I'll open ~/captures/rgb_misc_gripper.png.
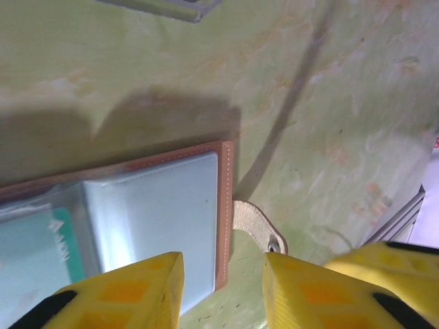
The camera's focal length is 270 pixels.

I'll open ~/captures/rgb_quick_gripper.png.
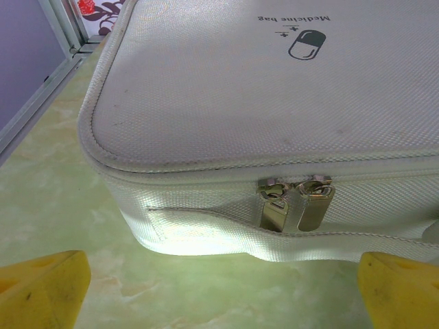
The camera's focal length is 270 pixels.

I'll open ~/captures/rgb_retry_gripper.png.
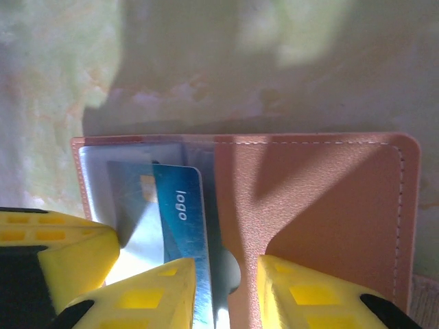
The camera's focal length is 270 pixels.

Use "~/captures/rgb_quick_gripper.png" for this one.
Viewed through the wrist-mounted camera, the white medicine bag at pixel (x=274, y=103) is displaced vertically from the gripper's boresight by 4 centimetres up.
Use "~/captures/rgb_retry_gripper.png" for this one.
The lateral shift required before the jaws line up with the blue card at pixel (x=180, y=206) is 2 centimetres to the left.
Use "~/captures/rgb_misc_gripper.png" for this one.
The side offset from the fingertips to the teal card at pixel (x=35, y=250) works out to 6 centimetres to the left.
